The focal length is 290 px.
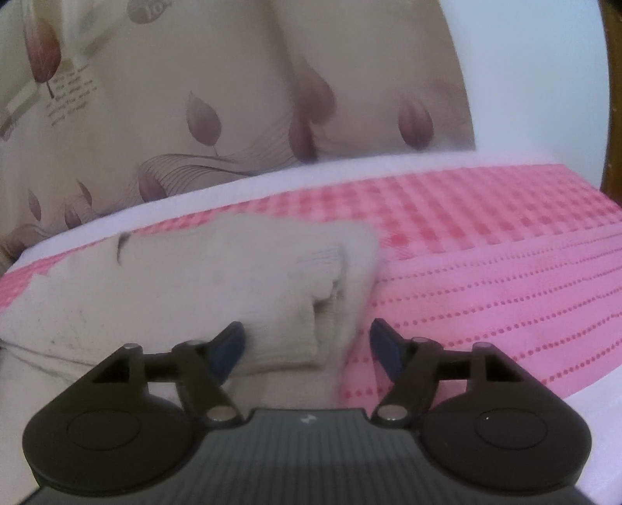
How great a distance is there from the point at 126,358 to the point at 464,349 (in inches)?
6.15

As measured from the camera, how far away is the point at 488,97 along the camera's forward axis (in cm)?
33.5

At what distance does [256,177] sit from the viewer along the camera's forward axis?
40.2cm

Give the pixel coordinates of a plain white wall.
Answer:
[533,78]

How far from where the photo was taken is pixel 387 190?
30.4 centimetres

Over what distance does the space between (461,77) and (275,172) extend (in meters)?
0.315

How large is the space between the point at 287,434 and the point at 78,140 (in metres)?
0.543

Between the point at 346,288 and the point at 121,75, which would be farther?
the point at 121,75

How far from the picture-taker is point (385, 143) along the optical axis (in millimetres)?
382

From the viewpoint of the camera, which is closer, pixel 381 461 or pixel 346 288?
pixel 381 461

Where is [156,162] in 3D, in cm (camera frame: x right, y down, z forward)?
(-25.1, -16.3, 40.9)

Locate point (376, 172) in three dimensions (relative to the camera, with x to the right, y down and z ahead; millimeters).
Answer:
(84, -112, 346)

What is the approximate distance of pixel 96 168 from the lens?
0.388m

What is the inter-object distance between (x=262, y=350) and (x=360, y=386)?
49mm

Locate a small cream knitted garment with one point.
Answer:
(186, 287)

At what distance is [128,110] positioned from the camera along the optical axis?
34.9cm

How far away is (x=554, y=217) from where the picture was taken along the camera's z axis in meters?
0.210

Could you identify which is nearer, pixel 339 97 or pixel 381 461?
pixel 381 461

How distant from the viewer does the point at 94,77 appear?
0.988 feet
